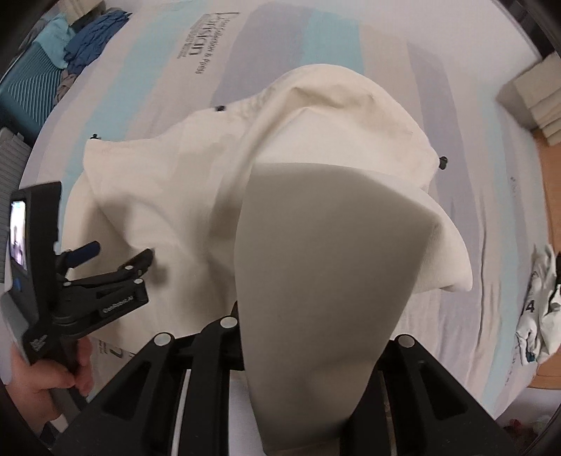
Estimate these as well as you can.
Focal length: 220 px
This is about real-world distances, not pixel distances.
A straight line from point [421, 302] to point [267, 42] would be 57.4 centimeters long.
A straight line from point [228, 69] to point [111, 133] would be 24.6 centimeters long.
Judging by eye, point [421, 302] is 26.4 centimeters from the camera.
The real-world distance between point [396, 89] and point [104, 176] is approximately 57.0 centimeters.
